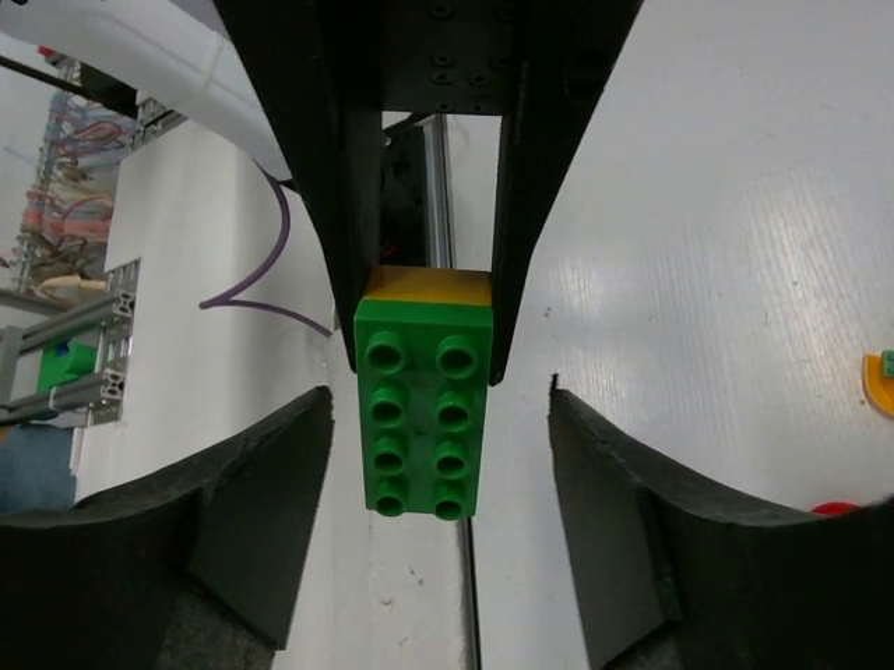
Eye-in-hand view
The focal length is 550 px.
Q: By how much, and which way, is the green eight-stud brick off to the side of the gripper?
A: 0.2 centimetres left
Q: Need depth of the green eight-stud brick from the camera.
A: about 13.1 centimetres
